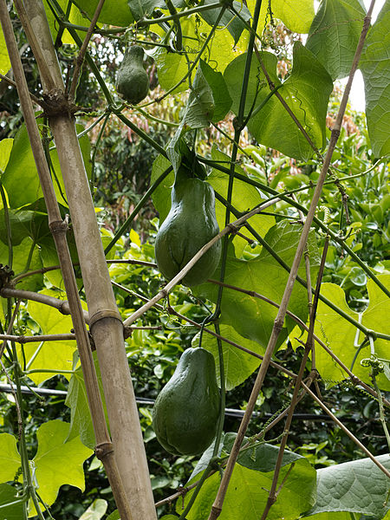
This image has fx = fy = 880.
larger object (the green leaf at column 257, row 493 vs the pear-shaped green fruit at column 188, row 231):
The green leaf
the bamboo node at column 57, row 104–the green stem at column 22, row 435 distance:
0.45 m
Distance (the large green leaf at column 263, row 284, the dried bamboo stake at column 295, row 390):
0.25 m
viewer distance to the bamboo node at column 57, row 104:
1.02 m
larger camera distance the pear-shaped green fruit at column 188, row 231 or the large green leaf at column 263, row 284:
The large green leaf
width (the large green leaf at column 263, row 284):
0.19 m
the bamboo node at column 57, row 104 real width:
0.04 m
